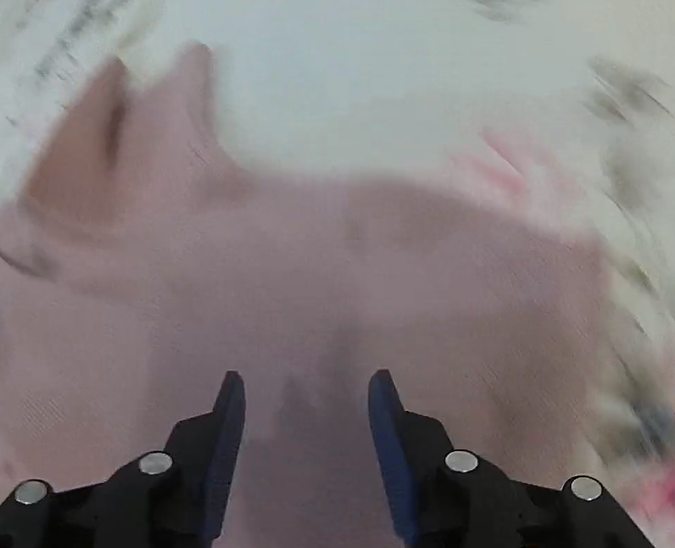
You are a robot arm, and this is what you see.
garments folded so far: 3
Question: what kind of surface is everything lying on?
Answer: a pale, floral-patterned cloth

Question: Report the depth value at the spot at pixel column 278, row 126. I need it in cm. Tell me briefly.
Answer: About 23.9 centimeters from the camera.

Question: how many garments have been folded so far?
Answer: 3 garments

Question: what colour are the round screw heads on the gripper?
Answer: silver grey

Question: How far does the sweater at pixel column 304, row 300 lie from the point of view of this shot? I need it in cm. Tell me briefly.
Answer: 19.2 centimeters from the camera.

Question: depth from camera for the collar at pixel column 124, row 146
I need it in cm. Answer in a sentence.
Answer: I'd estimate 27.7 centimeters.

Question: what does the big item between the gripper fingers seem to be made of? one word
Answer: fabric

